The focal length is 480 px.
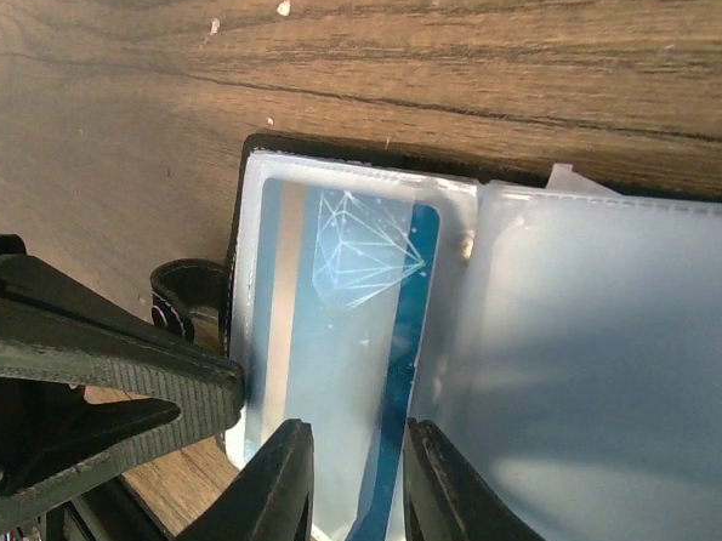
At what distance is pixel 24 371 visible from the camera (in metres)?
0.110

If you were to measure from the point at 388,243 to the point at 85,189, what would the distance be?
0.187 metres

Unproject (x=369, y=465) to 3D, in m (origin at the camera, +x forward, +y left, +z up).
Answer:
(0.107, -0.002, -0.044)

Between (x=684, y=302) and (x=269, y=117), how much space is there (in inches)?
4.39

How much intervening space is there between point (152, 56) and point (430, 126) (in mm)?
127

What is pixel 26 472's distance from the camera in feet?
0.409

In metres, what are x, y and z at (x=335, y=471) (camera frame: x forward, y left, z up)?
(0.114, 0.006, -0.049)

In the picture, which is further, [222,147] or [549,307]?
[222,147]

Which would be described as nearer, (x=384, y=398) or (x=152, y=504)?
(x=384, y=398)

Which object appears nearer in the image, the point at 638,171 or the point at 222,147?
the point at 638,171

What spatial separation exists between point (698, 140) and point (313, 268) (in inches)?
3.07

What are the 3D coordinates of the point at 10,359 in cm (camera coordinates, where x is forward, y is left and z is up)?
(10.8, 8.2, -2.1)

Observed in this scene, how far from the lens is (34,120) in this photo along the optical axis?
0.258 m

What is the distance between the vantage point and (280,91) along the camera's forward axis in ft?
0.437

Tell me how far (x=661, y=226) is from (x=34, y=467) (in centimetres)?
15.7

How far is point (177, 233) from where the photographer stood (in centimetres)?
17.3

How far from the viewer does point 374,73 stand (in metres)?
0.113

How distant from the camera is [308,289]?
0.116 m

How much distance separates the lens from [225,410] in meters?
0.127

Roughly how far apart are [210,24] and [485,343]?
134 mm

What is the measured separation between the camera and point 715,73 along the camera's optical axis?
0.241 feet

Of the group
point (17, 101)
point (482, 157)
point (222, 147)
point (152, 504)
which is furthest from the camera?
point (17, 101)

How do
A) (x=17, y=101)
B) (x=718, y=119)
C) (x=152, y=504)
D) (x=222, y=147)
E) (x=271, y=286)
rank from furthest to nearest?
(x=17, y=101) → (x=152, y=504) → (x=222, y=147) → (x=271, y=286) → (x=718, y=119)
